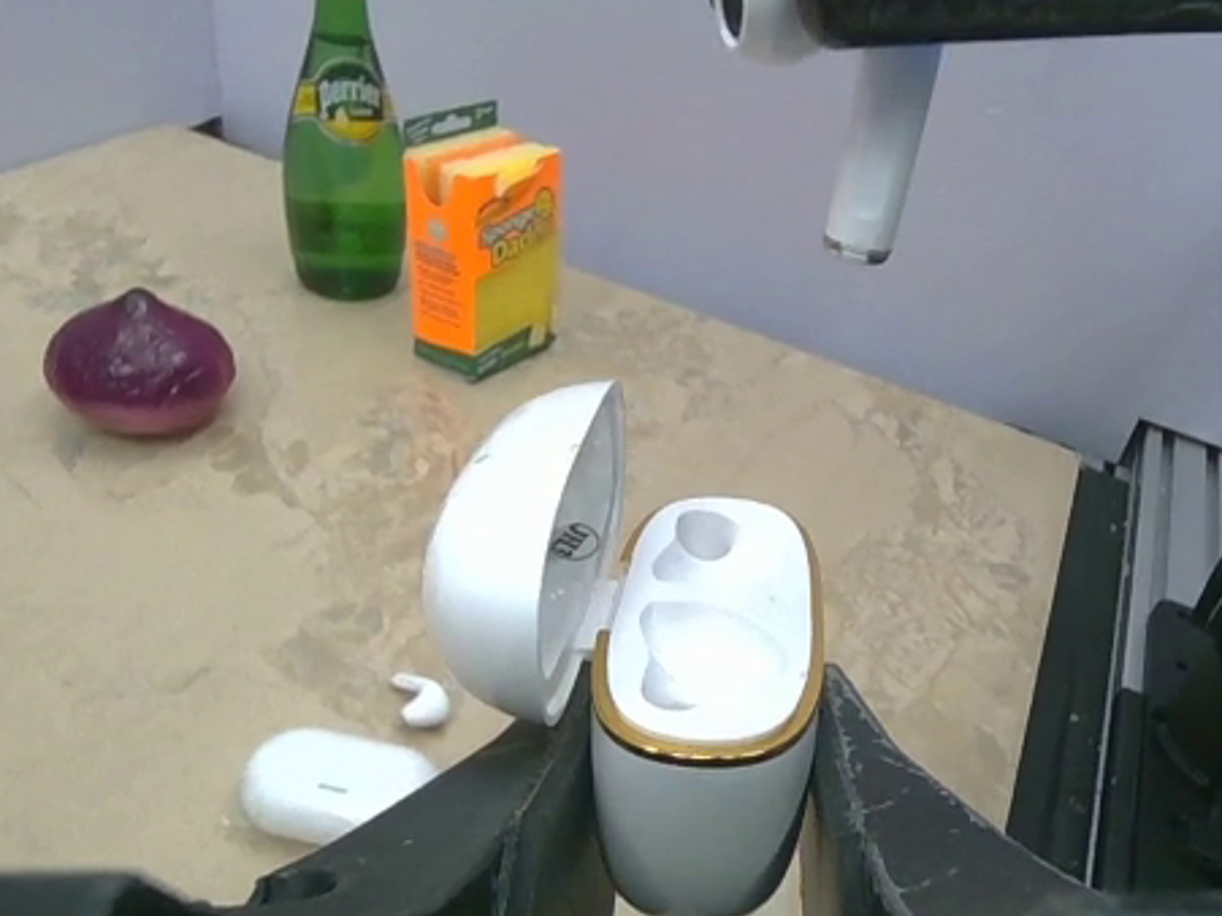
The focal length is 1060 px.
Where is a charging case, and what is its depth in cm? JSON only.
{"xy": [694, 627], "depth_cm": 10.9}
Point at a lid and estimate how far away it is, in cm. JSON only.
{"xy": [527, 527], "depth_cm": 9.5}
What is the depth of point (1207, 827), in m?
0.432
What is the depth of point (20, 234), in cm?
61.4
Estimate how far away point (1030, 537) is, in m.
0.589
